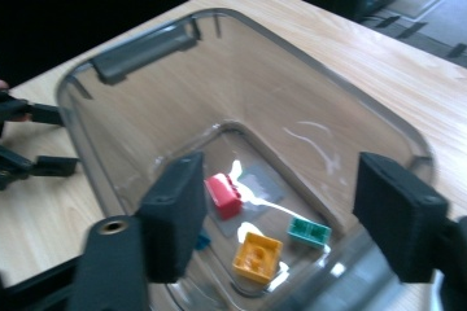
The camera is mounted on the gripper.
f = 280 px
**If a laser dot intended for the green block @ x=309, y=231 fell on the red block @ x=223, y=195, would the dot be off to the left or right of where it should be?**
left

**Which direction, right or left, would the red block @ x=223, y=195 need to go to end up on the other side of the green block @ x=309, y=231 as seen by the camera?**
right

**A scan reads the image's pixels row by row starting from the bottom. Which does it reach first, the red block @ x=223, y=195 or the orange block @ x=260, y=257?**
the orange block

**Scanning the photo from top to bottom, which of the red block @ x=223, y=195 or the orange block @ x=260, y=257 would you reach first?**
the red block

